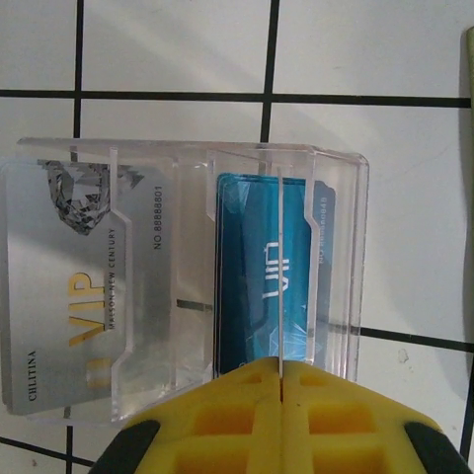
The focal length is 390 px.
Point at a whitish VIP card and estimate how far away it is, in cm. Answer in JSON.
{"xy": [64, 295], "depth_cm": 13.8}
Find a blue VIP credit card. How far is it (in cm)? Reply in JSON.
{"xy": [247, 262], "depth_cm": 13.7}
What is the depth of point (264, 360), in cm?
8.9
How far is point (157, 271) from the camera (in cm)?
15.3
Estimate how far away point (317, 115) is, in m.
0.169
